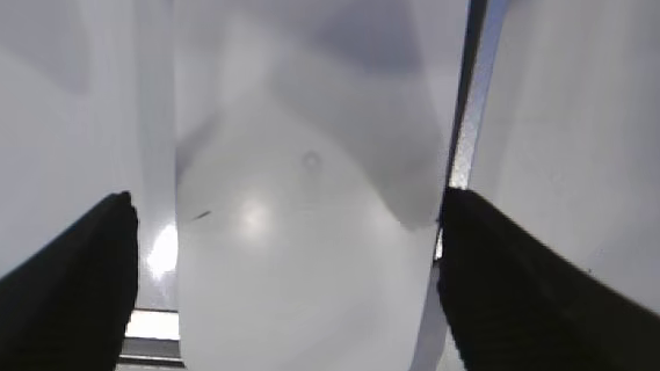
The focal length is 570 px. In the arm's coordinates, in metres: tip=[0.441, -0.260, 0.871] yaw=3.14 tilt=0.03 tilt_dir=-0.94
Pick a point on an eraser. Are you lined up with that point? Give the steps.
Eraser: pixel (318, 130)
Where the gripper would land: (286, 205)
Error right in the picture ≈ 0.007 m
Error up in the picture ≈ 0.018 m
Picture right, in the arm's axes = (cos(yaw), sin(yaw)) = (cos(3.14), sin(3.14)) = (-1.000, 0.002)
Picture up, in the arm's axes = (-sin(yaw), cos(yaw)) = (-0.002, -1.000)
Move = error right * picture right + error up * picture up = 0.007 * (-1.000, 0.002) + 0.018 * (-0.002, -1.000) = (-0.007, -0.018) m
Goal = tip + move = (0.441, -0.260) + (-0.007, -0.018) = (0.434, -0.278) m
Length of the move = sqrt((-0.007)^2 + (-0.018)^2) = 0.019 m
Lined up (within 0.02 m)? 0.019 < 0.02, so yes
